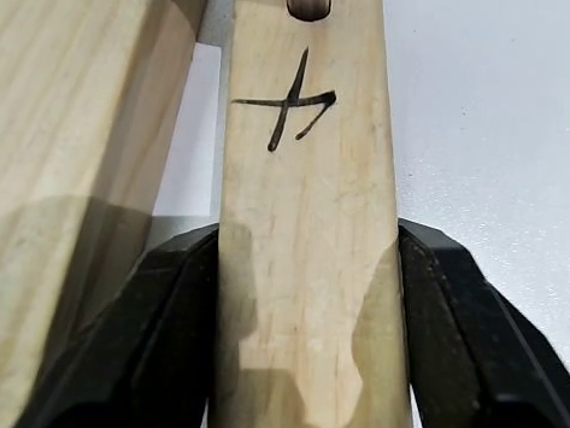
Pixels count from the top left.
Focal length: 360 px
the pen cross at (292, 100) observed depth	3.9 in.
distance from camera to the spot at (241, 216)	3.4 in.
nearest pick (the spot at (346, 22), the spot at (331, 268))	The spot at (331, 268).
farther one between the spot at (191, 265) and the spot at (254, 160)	The spot at (254, 160).
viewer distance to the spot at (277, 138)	3.8 in.
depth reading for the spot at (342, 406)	3.0 in.
